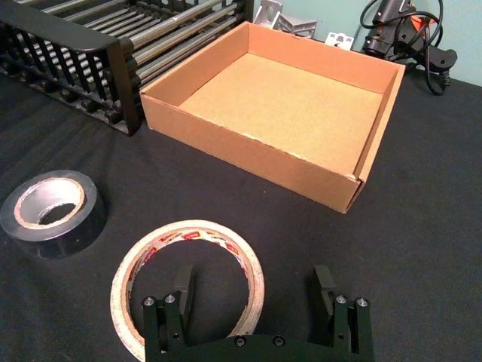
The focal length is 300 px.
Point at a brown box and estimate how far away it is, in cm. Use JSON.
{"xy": [248, 154], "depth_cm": 24.3}
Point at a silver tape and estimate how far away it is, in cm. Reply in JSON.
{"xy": [91, 222], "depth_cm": 19.9}
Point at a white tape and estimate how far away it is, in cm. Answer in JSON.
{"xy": [227, 236], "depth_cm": 21.0}
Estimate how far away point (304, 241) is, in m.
0.216
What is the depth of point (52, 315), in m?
0.175
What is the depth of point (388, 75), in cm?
33.3
